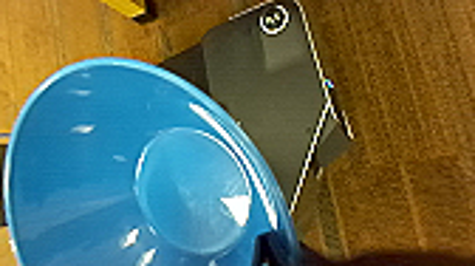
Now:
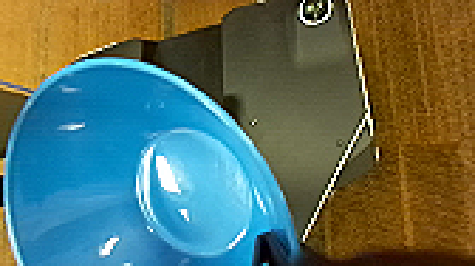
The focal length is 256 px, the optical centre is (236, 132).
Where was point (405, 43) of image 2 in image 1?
[391, 63]
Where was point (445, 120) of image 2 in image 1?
[440, 131]
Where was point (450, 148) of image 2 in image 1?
[450, 160]
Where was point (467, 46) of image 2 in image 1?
[451, 61]
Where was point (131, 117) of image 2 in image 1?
moved
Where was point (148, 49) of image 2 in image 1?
hidden
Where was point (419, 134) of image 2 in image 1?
[417, 146]
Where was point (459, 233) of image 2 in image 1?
[472, 242]
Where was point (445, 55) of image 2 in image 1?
[430, 70]
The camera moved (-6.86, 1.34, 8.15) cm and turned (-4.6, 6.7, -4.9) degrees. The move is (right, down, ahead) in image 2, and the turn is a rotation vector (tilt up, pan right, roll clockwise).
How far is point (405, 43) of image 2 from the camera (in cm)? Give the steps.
Match in image 1: (391, 63)
Lens distortion: small
With the camera's turn undone = (391, 63) rotated by (4.6, -6.7, 4.9) degrees = (361, 57)
Shift in x = 361 − 405 = -44 px
Pixels from centre = 361 − 236 = 125 px
Depth = (focal length × move right − pixels from centre × move ahead) ÷ shift = (256 × (-6.86) − 125 × 8.15) ÷ (-44) = (-1756.16 − 1018.75) ÷ (-44) = -2774.91 ÷ (-44) = 63.1 cm
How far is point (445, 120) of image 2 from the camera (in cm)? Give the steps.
Match in image 1: (440, 131)
Lens distortion: small
With the camera's turn undone = (440, 131) rotated by (4.6, -6.7, 4.9) degrees = (395, 126)
Shift in x = 395 − 445 = -50 px
Pixels from centre = 395 − 236 = 159 px
Depth = (focal length × move right − pixels from centre × move ahead) ÷ shift = (256 × (-6.86) − 159 × 8.15) ÷ (-50) = (-1756.16 − 1295.85) ÷ (-50) = -3052.01 ÷ (-50) = 61.0 cm
